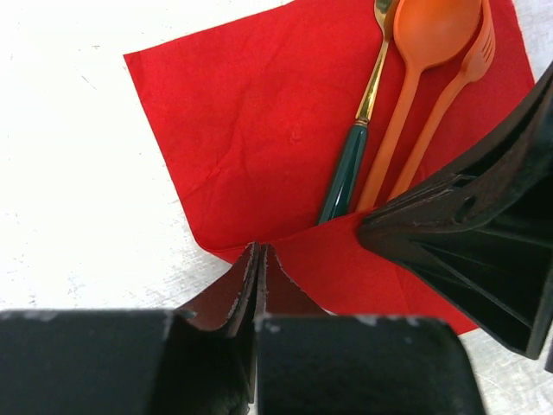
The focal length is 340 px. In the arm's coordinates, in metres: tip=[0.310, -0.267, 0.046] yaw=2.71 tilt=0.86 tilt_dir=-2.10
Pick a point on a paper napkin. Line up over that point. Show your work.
Paper napkin: pixel (251, 130)
Where the gripper would land: (259, 242)
Error right in the image ~ -0.005 m
Error up in the image ~ 0.058 m
Image right, in the arm's axes = (cos(yaw), sin(yaw)) = (cos(2.71), sin(2.71)) = (-0.908, 0.418)
Image up, in the arm's axes = (-sin(yaw), cos(yaw)) = (-0.418, -0.908)
Move = error right * image right + error up * image up = -0.005 * (-0.908, 0.418) + 0.058 * (-0.418, -0.908) = (-0.020, -0.055) m
Goal = tip + move = (0.310, -0.267) + (-0.020, -0.055) = (0.290, -0.322) m
Length of the move = sqrt((-0.020)**2 + (-0.055)**2) = 0.059 m
Already lined up (within 0.02 m)? 0.059 >= 0.02, so no
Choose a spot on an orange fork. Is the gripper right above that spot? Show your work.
Orange fork: pixel (450, 95)
Where the gripper would land: (259, 242)
Error right in the image ~ 0.099 m
Error up in the image ~ 0.077 m
Image right, in the arm's axes = (cos(yaw), sin(yaw)) = (cos(2.71), sin(2.71)) = (-0.908, 0.418)
Image up, in the arm's axes = (-sin(yaw), cos(yaw)) = (-0.418, -0.908)
Move = error right * image right + error up * image up = 0.099 * (-0.908, 0.418) + 0.077 * (-0.418, -0.908) = (-0.122, -0.029) m
Goal = tip + move = (0.310, -0.267) + (-0.122, -0.029) = (0.188, -0.296) m
Length of the move = sqrt((-0.122)**2 + (-0.029)**2) = 0.125 m
Lined up (within 0.02 m)? 0.125 >= 0.02, so no
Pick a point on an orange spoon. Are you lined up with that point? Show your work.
Orange spoon: pixel (407, 95)
Where the gripper would land: (259, 242)
Error right in the image ~ 0.075 m
Error up in the image ~ 0.076 m
Image right, in the arm's axes = (cos(yaw), sin(yaw)) = (cos(2.71), sin(2.71)) = (-0.908, 0.418)
Image up, in the arm's axes = (-sin(yaw), cos(yaw)) = (-0.418, -0.908)
Move = error right * image right + error up * image up = 0.075 * (-0.908, 0.418) + 0.076 * (-0.418, -0.908) = (-0.100, -0.038) m
Goal = tip + move = (0.310, -0.267) + (-0.100, -0.038) = (0.210, -0.305) m
Length of the move = sqrt((-0.100)**2 + (-0.038)**2) = 0.107 m
Lined up (within 0.02 m)? 0.107 >= 0.02, so no
